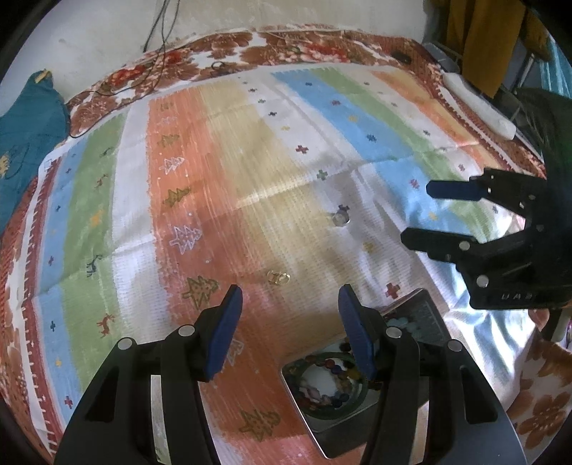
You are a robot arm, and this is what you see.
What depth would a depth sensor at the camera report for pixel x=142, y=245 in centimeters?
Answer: ~22.5 cm
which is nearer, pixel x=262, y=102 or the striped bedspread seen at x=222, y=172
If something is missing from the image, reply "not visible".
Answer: The striped bedspread seen at x=222, y=172
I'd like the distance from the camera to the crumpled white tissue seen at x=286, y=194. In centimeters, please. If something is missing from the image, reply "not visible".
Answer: not visible
